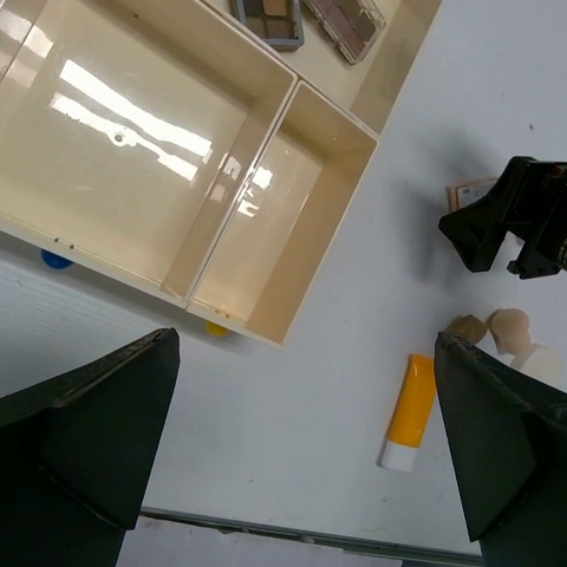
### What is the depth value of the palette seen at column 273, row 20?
roughly 34.7 centimeters

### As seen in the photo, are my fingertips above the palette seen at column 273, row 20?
no

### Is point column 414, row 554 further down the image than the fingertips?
yes

